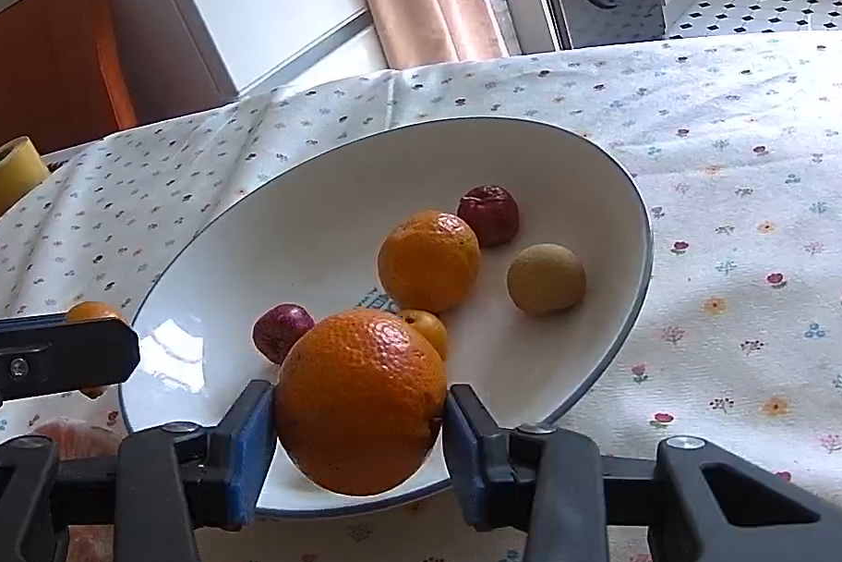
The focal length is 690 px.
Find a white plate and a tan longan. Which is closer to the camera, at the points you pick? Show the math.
White plate: at (556, 167), depth ~ 27.5 cm
Tan longan: at (546, 277), depth ~ 23.5 cm
Compare the depths: 23.5 < 27.5
Closer to the camera: tan longan
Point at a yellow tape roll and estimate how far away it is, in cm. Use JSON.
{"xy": [6, 175], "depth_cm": 57.2}
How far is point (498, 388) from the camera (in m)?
0.226
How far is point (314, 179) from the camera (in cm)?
33.4
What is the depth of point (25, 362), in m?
0.142
